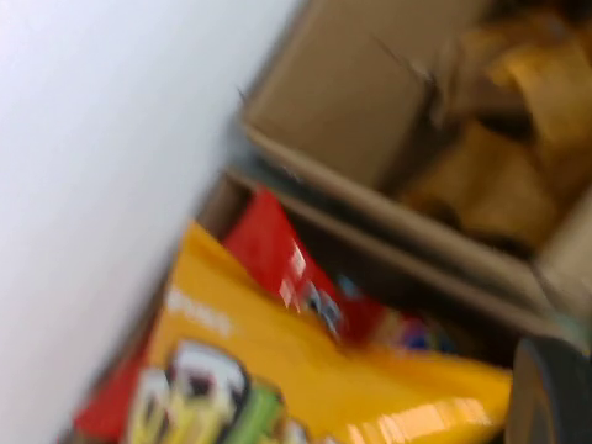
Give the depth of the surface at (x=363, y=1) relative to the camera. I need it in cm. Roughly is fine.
42
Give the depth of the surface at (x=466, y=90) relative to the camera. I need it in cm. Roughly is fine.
50
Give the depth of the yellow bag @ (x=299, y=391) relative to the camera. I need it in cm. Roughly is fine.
33
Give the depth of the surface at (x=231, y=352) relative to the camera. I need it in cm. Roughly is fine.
34
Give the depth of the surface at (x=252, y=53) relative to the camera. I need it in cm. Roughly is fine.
41
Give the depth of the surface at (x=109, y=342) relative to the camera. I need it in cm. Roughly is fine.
44
